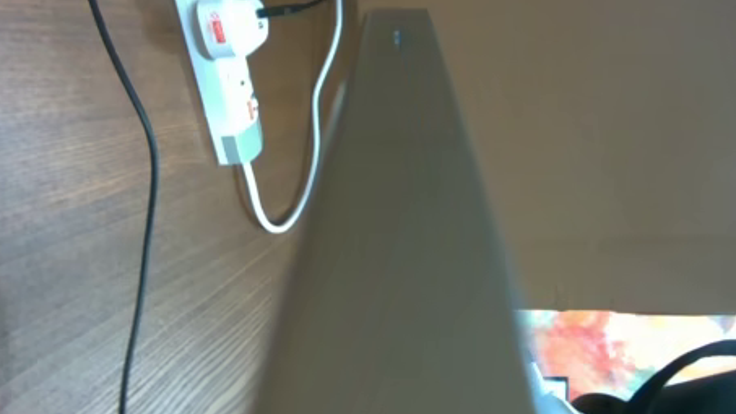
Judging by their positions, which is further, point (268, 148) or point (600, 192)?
point (600, 192)

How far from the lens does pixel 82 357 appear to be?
0.349 m

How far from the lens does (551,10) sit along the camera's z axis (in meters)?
0.791

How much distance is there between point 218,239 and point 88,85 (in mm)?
185

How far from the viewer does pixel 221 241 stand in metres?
0.499

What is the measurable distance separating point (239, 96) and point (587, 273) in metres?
0.672

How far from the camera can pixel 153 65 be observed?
1.350 feet

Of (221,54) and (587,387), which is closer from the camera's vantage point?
(221,54)

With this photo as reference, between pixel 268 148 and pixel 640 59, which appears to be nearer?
pixel 268 148

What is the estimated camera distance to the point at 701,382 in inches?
7.90

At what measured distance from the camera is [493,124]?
2.798 feet

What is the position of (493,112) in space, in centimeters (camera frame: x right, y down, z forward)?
(20.4, -15.3, 84.8)

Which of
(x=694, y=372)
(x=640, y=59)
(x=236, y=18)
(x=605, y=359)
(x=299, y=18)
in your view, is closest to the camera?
(x=694, y=372)

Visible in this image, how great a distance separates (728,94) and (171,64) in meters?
0.783

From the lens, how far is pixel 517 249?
902mm

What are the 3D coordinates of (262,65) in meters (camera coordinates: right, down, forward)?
(-0.112, -0.151, 0.573)

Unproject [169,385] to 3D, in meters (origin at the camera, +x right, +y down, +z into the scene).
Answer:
(-0.158, 0.143, 0.429)

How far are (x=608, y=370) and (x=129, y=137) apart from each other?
249.9cm

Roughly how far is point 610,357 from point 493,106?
1.969 m

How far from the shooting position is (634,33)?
2.536ft

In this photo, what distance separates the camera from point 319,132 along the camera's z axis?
0.702 meters

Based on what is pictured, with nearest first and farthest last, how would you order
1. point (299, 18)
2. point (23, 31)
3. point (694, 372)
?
point (694, 372) → point (23, 31) → point (299, 18)

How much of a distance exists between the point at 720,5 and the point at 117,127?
0.817 m
